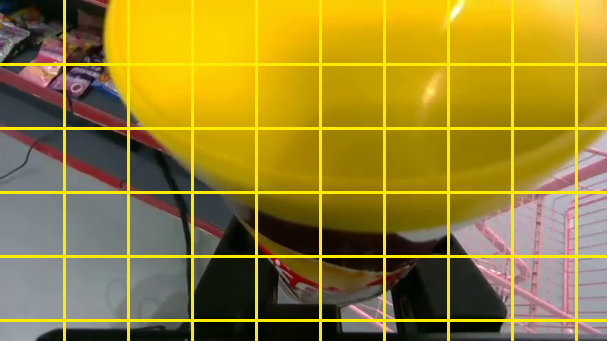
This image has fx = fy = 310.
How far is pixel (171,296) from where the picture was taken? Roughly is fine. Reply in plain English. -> Estimated at 113 centimeters.
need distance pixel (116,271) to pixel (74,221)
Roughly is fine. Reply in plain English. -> It comes to 29 centimeters.
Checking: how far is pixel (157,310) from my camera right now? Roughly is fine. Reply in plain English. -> It's 111 centimeters away.
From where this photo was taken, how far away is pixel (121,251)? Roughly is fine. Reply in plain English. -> 120 centimeters from the camera.
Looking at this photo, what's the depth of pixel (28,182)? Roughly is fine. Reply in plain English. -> About 133 centimeters from the camera.
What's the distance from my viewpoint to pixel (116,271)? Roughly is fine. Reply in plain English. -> It's roughly 117 centimeters from the lens.
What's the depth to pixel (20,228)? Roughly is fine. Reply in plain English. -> I'd estimate 124 centimeters.
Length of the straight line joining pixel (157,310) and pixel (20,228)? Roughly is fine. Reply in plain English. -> I'd say 67 centimeters.
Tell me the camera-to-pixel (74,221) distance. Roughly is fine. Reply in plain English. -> Looks like 125 centimeters.
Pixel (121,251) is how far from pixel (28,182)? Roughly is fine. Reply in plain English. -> approx 55 centimeters
